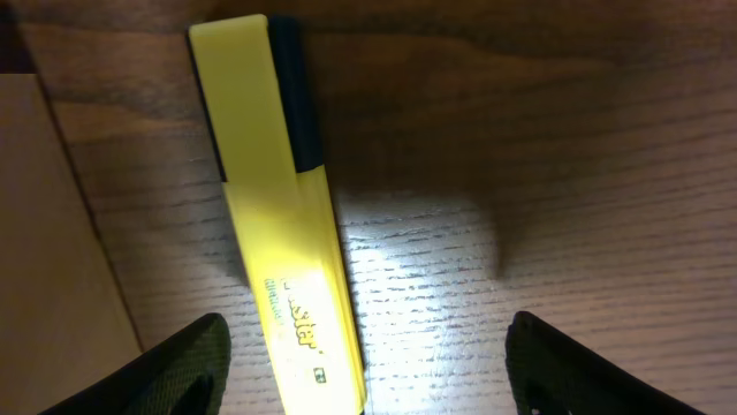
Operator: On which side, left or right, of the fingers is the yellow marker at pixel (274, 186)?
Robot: left
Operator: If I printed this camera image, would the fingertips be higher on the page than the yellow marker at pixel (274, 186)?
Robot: no
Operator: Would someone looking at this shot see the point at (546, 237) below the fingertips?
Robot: no
